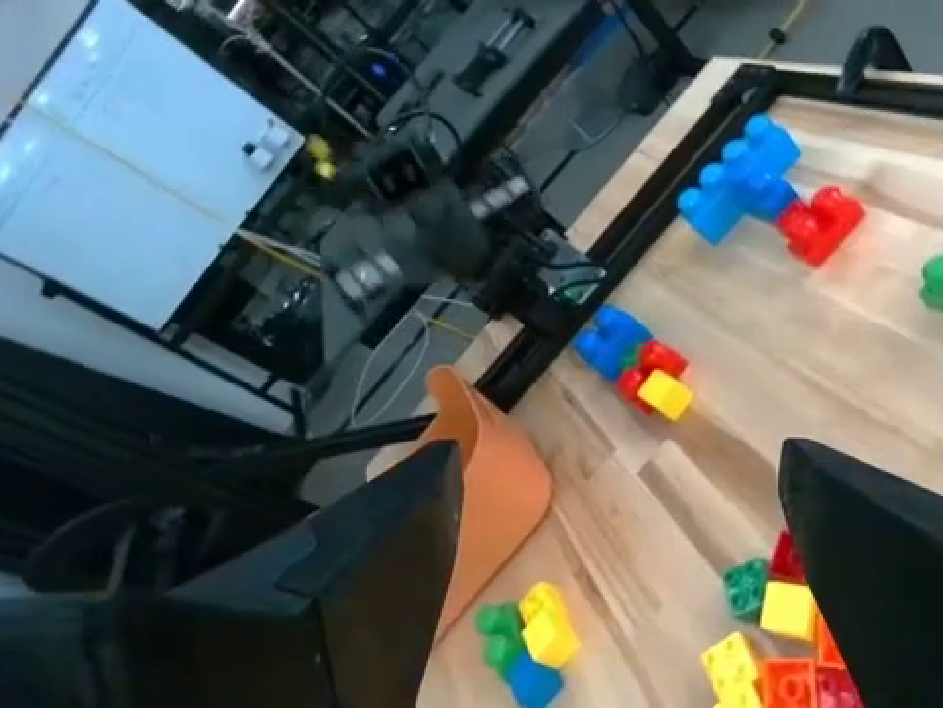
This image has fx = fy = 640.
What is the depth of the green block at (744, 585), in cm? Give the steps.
Actual span ≈ 3.7 cm
Opposite edges: (744, 563), (744, 620)
Apparent span = 620 − 563 = 57 px
Distance from the camera = focal length × actual span ÷ apparent span = 640 × 3.7 ÷ 57 = 41.5 cm
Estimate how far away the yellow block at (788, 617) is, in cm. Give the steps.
Actual span ≈ 3.1 cm
Opposite edges: (786, 635), (794, 585)
Apparent span = √((794 − 786)² + (635 − 585)²) = 51 px
Distance from the camera = focal length × actual span ÷ apparent span = 640 × 3.1 ÷ 51 = 38.9 cm
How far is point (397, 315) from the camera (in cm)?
111.5
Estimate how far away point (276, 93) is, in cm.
286.9
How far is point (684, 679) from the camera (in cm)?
44.8
